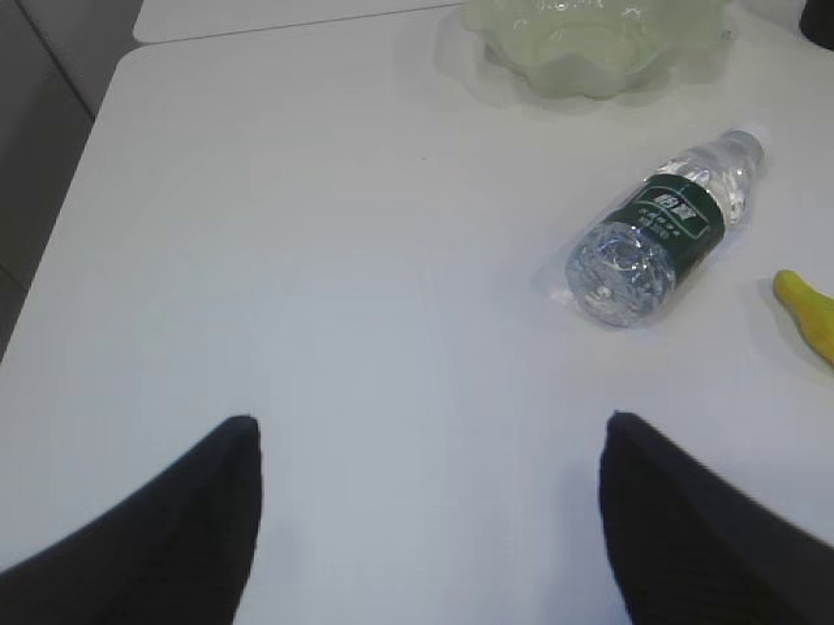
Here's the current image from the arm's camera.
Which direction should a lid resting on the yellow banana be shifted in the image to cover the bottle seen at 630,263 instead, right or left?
left
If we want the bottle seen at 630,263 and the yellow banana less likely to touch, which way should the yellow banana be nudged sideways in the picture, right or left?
right
